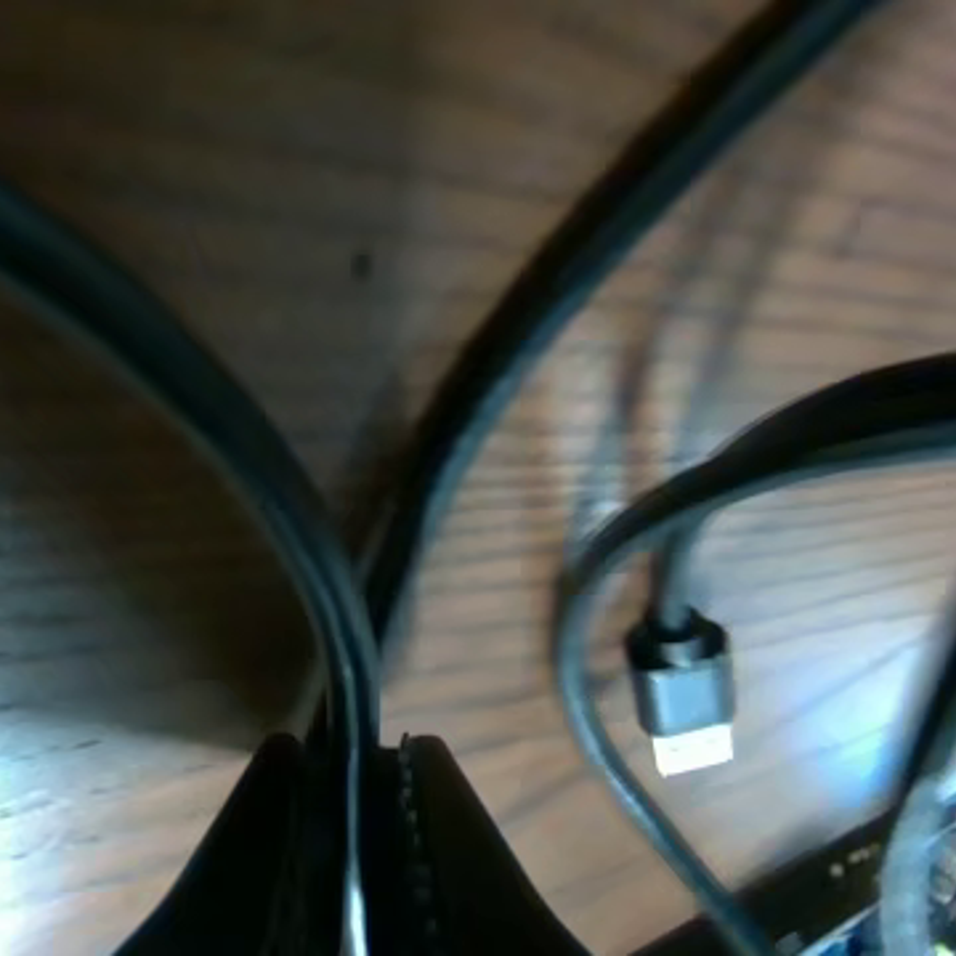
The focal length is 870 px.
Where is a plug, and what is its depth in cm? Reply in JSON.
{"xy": [678, 654], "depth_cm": 13.5}
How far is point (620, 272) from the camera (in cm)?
7.8
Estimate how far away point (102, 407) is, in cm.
6.0
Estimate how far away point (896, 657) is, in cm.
23.7
